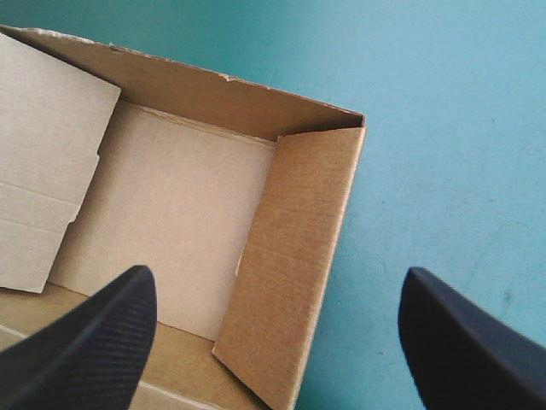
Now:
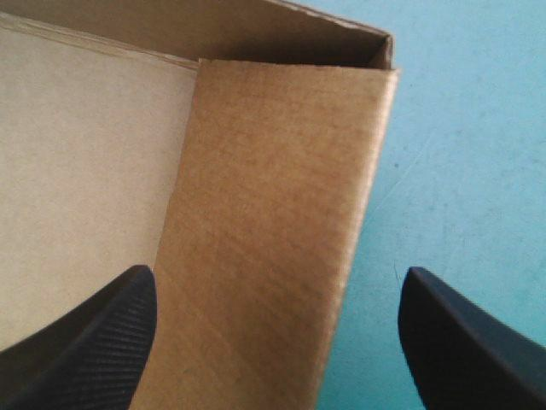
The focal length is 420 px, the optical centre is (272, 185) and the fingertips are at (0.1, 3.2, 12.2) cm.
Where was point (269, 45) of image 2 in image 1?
[313, 125]
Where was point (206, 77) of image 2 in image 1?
[279, 147]
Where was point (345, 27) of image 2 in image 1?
[345, 113]
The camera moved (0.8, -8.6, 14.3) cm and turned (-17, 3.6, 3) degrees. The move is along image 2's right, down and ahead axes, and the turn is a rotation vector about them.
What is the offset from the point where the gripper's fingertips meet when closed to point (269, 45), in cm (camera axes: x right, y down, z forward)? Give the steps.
Same point in image 1: (313, 125)
Lens distortion: small
Without the rotation = (313, 125) rotated by (17, -3.6, -3) degrees = (282, -13)
Disparity in y = -13 - 45 = -58 px
Pixels from centre = -13 - 185 = -198 px
Depth = (focal length * move down - pixels from centre * move ahead) / disparity = (420 * (-8.6) - (-198) * 14.3) / (-58) = (-3612 - (-2831.4)) / (-58) = -780.6 / (-58) = 13.5 cm
Right of the camera = (x - centre x) * depth / focal length = (269 - 272) * 13.5 / 420 = -0.1 cm
Down from the camera = (y - centre y) * depth / focal length = (45 - 185) * 13.5 / 420 = -4.5 cm
Offset = (right, down, depth) - fingertips = (-0.1, -4.5, 13.5) - (0.1, 3.2, 12.2) = (-0.2, -7.7, 1.3) cm
Between the fingers? no
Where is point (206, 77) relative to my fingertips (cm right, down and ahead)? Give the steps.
Same point in image 1: (279, 147)
Lens distortion: small
Without the rotation = (279, 147) rotated by (17, -3.6, -3) degrees = (246, 14)
Disparity in y = 14 - 77 = -63 px
Pixels from centre = 14 - 185 = -171 px
Depth = (focal length * move down - pixels from centre * move ahead) / disparity = (420 * (-8.6) - (-171) * 14.3) / (-63) = (-3612 - (-2445.3)) / (-63) = -1166.7 / (-63) = 18.5 cm
Right of the camera = (x - centre x) * depth / focal length = (206 - 272) * 18.5 / 420 = -2.9 cm
Down from the camera = (y - centre y) * depth / focal length = (77 - 185) * 18.5 / 420 = -4.8 cm
Offset = (right, down, depth) - fingertips = (-2.9, -4.8, 18.5) - (0.1, 3.2, 12.2) = (-3.0, -8.0, 6.3) cm
Between the fingers? no
